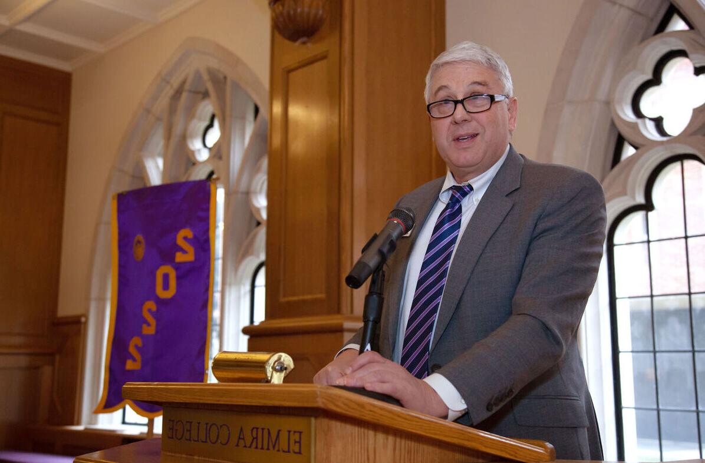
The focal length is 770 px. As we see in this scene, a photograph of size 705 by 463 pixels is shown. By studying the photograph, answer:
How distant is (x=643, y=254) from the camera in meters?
3.35

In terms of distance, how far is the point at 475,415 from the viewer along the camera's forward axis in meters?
1.37

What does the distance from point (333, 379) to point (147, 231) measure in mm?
3930

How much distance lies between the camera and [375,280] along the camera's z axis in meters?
1.50

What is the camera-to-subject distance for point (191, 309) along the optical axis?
190 inches

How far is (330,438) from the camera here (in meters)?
1.07

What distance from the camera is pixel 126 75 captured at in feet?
21.5

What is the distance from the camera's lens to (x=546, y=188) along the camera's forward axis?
1678 mm

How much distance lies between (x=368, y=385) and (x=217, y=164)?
471cm

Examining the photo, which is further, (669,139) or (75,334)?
(75,334)

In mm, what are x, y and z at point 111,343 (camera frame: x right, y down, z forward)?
(-1668, 774, 5359)

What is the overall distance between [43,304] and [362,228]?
4375mm

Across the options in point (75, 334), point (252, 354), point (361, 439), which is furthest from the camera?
point (75, 334)

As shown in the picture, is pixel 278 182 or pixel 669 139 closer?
pixel 669 139

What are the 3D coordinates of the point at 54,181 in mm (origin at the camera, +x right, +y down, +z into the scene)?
(-2716, -459, 7051)

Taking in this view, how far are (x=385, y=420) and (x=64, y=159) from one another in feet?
22.0

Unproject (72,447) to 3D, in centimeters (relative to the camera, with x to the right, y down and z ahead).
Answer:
(-221, 171, 611)

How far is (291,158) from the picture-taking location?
153 inches

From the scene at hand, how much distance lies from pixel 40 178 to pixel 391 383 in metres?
6.42

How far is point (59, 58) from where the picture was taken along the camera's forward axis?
705 cm

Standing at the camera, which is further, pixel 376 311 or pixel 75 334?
pixel 75 334

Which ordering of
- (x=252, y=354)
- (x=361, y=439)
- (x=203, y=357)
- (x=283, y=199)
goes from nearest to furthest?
(x=361, y=439) < (x=252, y=354) < (x=283, y=199) < (x=203, y=357)

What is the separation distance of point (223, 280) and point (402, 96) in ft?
7.41
